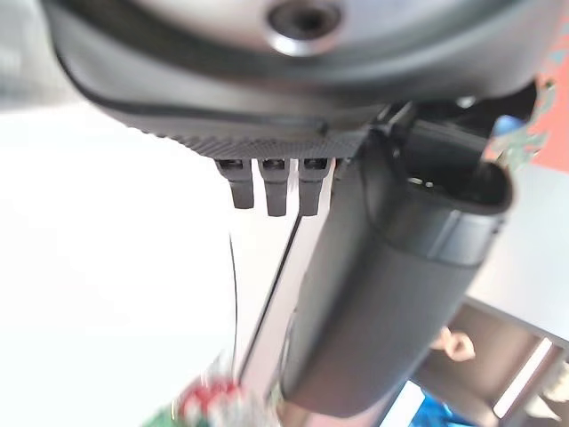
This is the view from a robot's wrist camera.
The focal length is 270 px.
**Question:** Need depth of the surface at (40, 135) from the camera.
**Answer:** Approx. 7.3 in

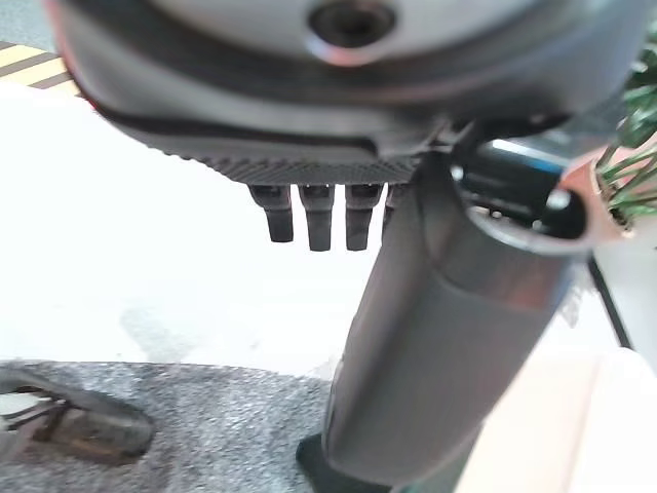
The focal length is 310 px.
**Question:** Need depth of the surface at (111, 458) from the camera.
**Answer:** Approx. 15.1 in

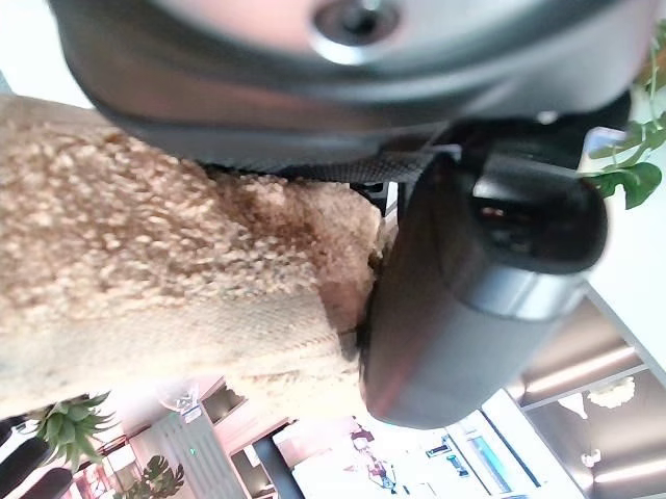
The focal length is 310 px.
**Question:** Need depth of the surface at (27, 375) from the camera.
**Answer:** Approx. 3.0 in

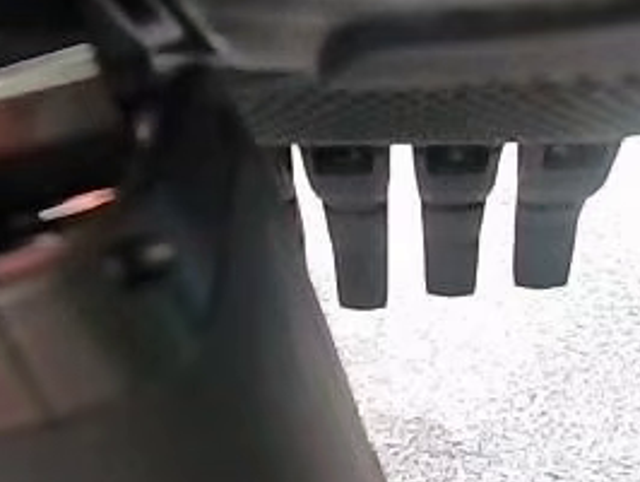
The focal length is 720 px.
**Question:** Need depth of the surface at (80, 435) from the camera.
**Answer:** Approx. 2.4 in

